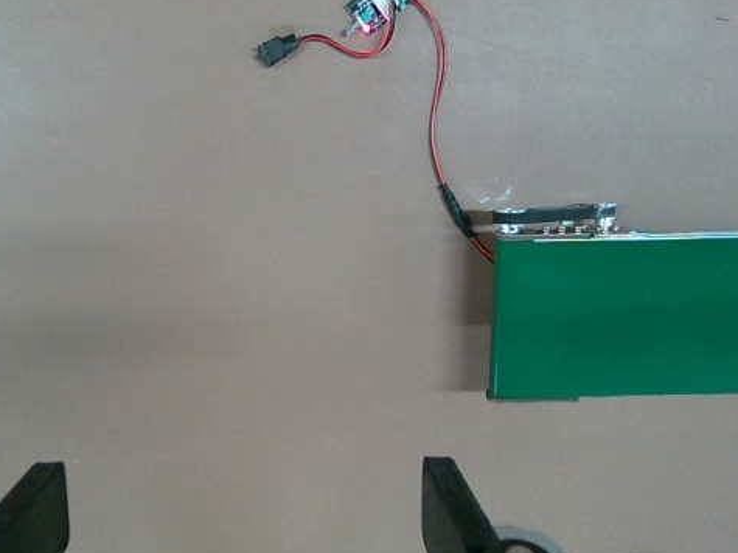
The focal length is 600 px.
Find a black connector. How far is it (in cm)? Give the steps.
Location: (275, 48)
Edge pixels: (260, 58), (296, 36)
Apparent size = sqrt((296 - 260)^2 + (58 - 36)^2) = 42 px
True size: about 3.9 cm
Distance = focal length * true size / apparent size = 600 * 3.9 / 42 = 55.7 cm
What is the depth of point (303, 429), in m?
0.636
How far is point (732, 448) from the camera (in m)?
0.641
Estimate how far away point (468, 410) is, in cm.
63.2
